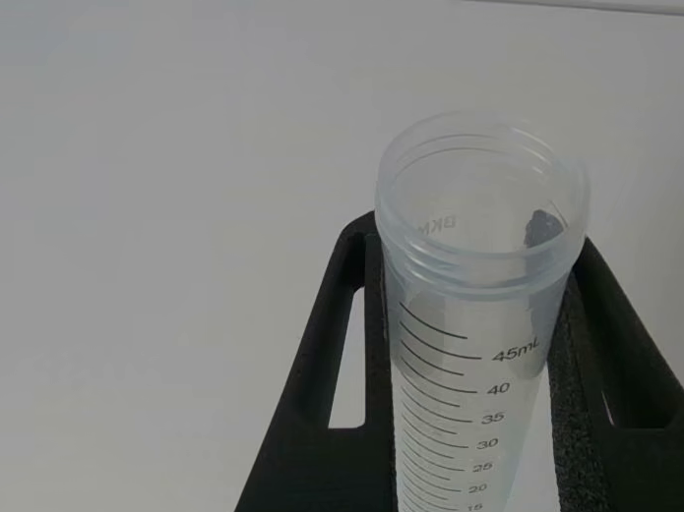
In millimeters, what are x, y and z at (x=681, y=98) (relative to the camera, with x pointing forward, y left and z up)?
(330, -187, 87)

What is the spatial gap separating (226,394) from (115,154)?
148 mm

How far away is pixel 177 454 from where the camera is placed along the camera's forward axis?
0.32 m

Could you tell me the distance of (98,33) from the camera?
15.10 inches

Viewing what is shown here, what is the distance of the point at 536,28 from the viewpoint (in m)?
0.35

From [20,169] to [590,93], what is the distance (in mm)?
318

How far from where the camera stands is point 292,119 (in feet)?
1.17

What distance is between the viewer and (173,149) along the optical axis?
1.185ft

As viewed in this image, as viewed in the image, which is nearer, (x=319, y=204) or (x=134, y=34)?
(x=319, y=204)

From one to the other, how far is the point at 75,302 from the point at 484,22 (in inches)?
10.70

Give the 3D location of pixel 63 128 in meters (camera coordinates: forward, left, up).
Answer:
(0.372, 0.155, 0.072)

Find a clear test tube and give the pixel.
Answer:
(471, 318)

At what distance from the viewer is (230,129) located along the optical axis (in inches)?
14.17

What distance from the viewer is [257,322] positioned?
33.2 cm

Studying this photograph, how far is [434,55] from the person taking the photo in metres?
0.36

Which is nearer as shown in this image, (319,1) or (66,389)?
(66,389)

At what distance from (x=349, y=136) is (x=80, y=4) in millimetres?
183
